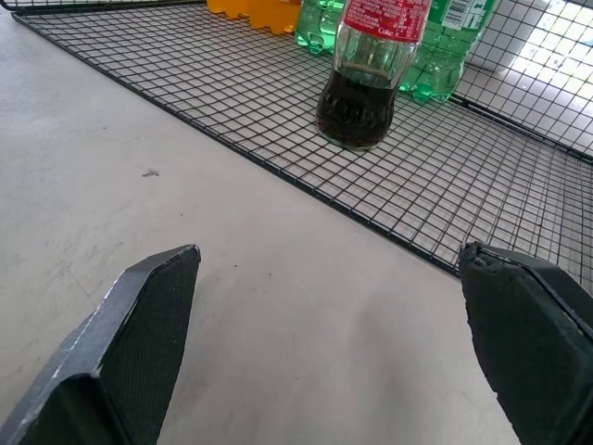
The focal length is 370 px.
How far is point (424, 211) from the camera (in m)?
0.22
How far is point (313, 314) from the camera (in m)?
0.14
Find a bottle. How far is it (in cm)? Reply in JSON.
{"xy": [380, 31], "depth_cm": 21.1}
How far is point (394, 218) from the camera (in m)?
0.21
